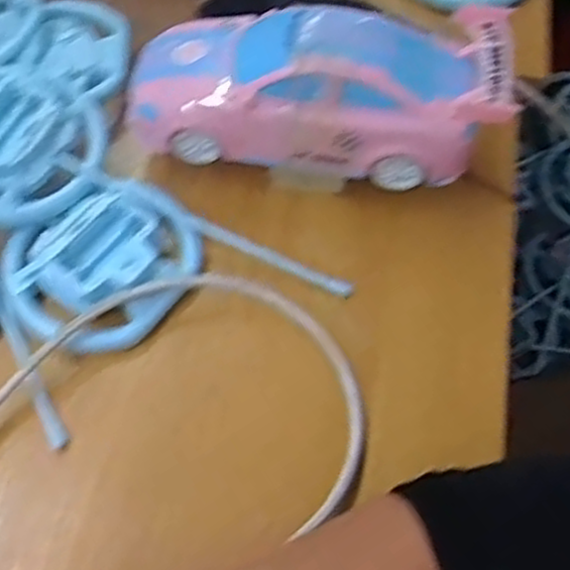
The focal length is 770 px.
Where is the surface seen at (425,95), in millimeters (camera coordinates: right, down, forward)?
(73, -101, 403)

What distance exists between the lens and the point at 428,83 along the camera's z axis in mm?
406

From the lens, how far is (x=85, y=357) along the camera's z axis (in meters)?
0.401

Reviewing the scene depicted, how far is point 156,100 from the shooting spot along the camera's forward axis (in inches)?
16.49

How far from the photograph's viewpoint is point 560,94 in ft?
2.602

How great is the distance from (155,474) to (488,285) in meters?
0.204

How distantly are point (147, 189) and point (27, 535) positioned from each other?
190 mm

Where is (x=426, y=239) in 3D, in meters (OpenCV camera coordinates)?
(0.080, -0.028, 0.445)

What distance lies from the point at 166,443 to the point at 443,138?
21.2 cm

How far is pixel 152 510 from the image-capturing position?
0.374 m

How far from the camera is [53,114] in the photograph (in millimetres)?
428

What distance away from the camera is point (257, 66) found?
403mm

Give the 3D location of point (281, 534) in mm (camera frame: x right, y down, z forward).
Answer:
(-2, 114, 375)

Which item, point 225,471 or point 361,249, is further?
point 361,249

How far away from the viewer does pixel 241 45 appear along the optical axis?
41.6 centimetres

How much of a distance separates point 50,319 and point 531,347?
495 millimetres

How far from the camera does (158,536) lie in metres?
0.370

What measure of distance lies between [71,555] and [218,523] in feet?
0.223

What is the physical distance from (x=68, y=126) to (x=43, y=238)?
69mm
